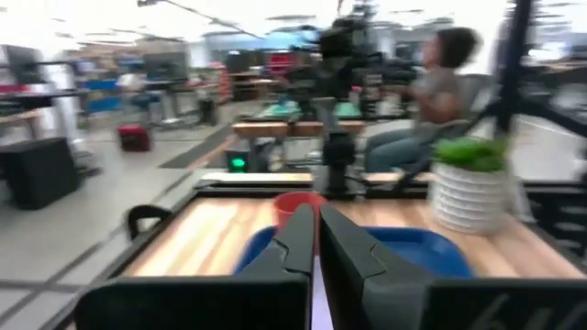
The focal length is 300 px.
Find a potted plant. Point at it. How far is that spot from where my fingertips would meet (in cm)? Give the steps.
Where the fingertips would meet: at (323, 219), depth ≈ 11.0 cm
Potted plant: at (468, 195), depth ≈ 52.3 cm
Ahead = object depth - fingertip depth = 52.3 - 11.0 = 41.3 cm
Right of the fingertips ≈ 29.6 cm
Down from the fingertips ≈ 3.1 cm
Straight-line distance = √(ahead² + right² + down²) = √(41.3² + 29.6² + 3.1²) = 50.9 cm
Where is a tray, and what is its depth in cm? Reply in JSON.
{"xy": [426, 248], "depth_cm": 51.2}
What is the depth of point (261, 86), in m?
5.14
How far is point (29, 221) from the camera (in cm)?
249.6
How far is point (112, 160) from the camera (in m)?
4.02
